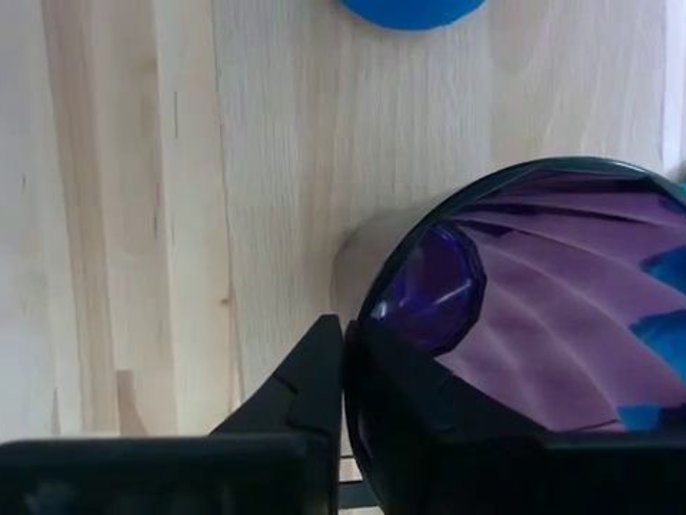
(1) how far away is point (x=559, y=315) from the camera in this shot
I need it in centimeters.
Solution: 14.1 centimeters.
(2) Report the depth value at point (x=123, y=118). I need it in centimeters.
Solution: 32.6 centimeters.
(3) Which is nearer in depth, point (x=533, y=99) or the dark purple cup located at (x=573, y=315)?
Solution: The dark purple cup located at (x=573, y=315).
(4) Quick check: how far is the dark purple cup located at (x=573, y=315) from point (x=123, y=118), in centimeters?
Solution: 31.5 centimeters.
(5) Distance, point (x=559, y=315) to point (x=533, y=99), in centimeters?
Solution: 11.0 centimeters.
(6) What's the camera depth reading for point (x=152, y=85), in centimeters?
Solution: 32.6 centimeters.
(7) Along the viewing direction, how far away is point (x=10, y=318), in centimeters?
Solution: 32.7 centimeters.
